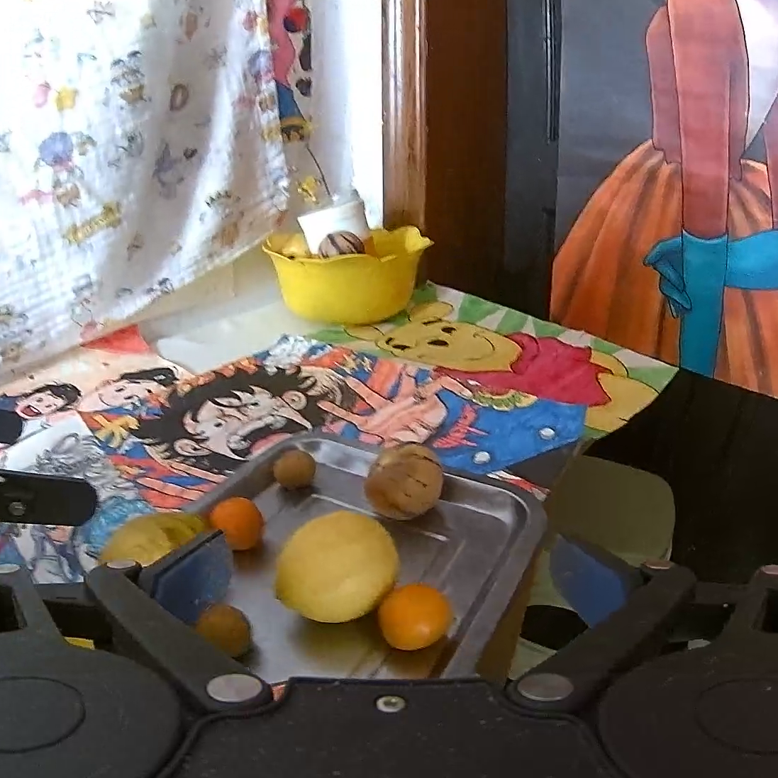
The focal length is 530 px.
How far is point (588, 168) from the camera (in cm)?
73.2
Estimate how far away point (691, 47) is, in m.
0.537
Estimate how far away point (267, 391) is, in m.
0.503
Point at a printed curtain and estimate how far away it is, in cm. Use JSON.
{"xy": [31, 132], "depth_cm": 39.2}
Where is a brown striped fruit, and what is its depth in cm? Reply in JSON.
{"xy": [403, 481], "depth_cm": 30.8}
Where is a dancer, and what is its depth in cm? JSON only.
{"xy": [740, 167], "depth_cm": 57.4}
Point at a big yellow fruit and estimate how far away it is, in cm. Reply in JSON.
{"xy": [337, 576], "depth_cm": 23.6}
